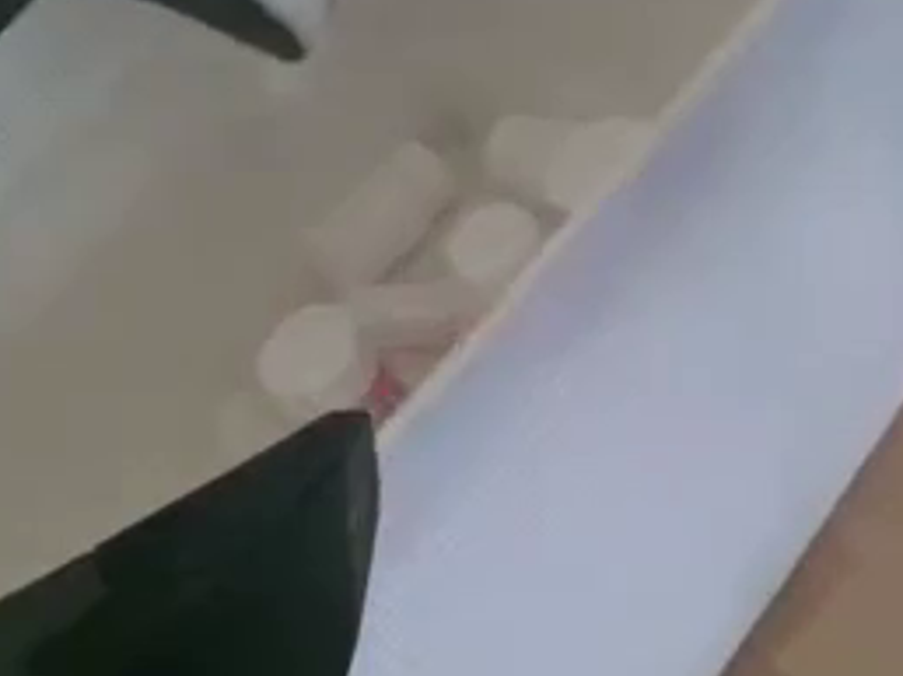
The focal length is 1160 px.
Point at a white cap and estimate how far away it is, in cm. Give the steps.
Pixel: (316, 369)
Opposite edges: (267, 388), (358, 343)
Span in the image = sqrt((358 - 267)**2 + (388 - 343)**2) = 102 px
True span ~ 3.5 cm
Distance = focal length * true span / span in the image = 1160 * 3.5 / 102 = 39.8 cm
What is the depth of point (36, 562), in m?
0.463
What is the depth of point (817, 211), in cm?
26.9
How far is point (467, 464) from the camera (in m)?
0.201
